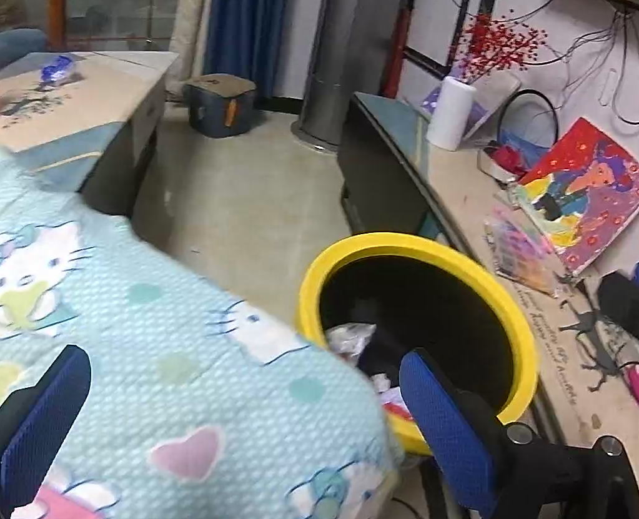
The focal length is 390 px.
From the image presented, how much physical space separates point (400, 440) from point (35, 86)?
4.140ft

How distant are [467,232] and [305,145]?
4.270 feet

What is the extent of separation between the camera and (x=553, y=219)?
755 mm

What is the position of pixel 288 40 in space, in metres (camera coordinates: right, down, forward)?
(-0.122, -1.181, 1.839)

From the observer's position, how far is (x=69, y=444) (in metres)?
0.145

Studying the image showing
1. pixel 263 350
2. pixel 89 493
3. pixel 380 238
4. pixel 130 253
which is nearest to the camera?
pixel 89 493

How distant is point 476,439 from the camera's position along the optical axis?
0.074 meters

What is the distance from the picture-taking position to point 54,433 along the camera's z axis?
0.234 ft

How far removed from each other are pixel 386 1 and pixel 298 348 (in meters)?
1.763

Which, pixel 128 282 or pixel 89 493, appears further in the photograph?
pixel 128 282

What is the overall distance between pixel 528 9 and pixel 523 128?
39.7 centimetres

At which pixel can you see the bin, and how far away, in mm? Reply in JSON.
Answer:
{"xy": [411, 250], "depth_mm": 463}

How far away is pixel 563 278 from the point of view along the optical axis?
654mm

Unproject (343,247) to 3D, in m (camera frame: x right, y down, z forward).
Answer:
(0.027, -0.014, 0.429)

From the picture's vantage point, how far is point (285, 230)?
50.60 inches

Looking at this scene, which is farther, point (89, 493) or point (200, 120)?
point (200, 120)

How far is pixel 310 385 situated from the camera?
0.224m

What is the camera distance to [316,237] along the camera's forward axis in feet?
4.258

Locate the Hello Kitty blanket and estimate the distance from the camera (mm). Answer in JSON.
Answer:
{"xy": [62, 304], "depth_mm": 208}
